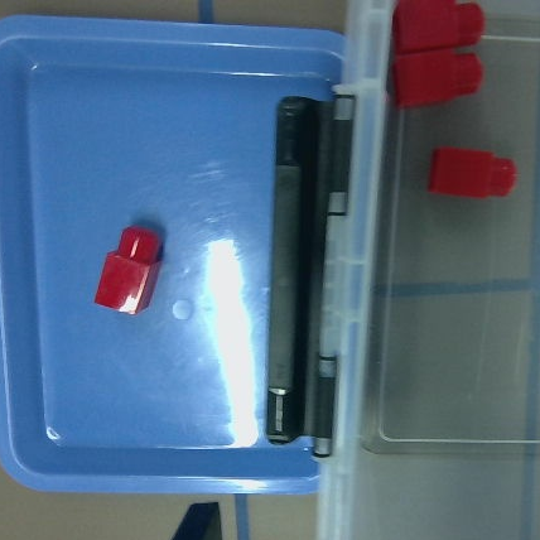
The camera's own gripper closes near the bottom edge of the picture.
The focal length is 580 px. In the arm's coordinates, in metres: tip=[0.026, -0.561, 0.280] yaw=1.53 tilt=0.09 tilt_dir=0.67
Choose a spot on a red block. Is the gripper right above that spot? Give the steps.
Red block: pixel (130, 270)
Where the gripper would land: (355, 376)
Offset right in the picture ≈ -0.146 m
Offset up in the picture ≈ 0.040 m
Picture right, in the arm's axes = (cos(yaw), sin(yaw)) = (cos(1.53), sin(1.53)) = (0.041, 0.999)
Picture up, in the arm's axes = (-sin(yaw), cos(yaw)) = (-0.999, 0.041)
Move = offset right × picture right + offset up × picture up = -0.146 × (0.041, 0.999) + 0.040 × (-0.999, 0.041) = (-0.046, -0.144) m
Target = tip + move = (0.026, -0.561) + (-0.046, -0.144) = (-0.020, -0.705) m
Distance to move = √((-0.046)² + (-0.144)²) = 0.151 m
Lined up (within 0.02 m)? 0.151 ≥ 0.02, so no
